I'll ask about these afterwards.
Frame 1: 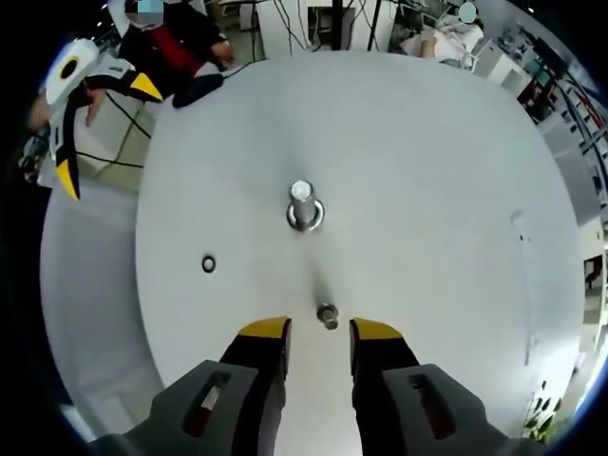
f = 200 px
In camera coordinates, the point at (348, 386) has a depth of 6.5 inches.
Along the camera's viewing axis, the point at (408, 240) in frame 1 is 8.0 inches out.
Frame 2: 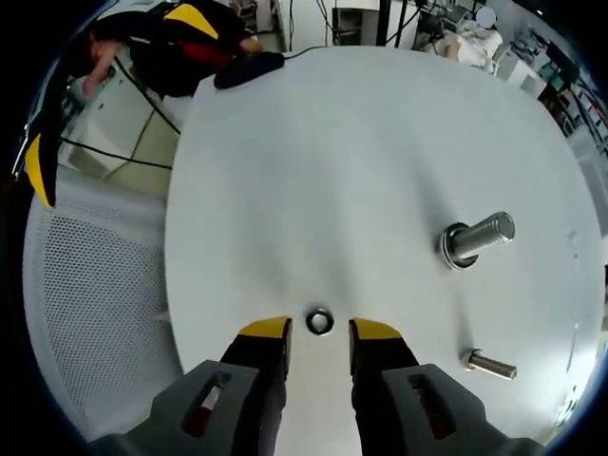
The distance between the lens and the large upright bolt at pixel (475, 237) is 3.8 inches.
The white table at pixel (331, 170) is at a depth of 6.6 inches.
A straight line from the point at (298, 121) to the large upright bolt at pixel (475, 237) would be 7.5 inches long.
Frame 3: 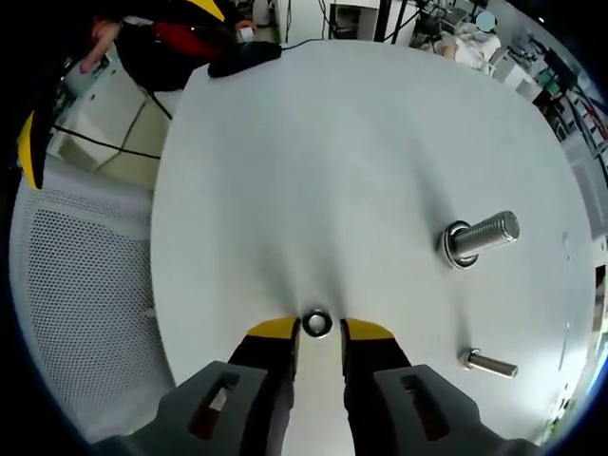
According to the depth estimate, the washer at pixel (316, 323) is 4.9 inches from the camera.
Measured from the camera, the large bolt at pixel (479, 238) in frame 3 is 3.6 inches away.
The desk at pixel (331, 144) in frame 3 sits 6.4 inches from the camera.
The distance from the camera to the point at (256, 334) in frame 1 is 3.2 inches.
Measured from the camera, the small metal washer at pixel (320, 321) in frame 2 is 5.2 inches away.
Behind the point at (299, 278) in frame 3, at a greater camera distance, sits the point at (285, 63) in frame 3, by 2.8 inches.
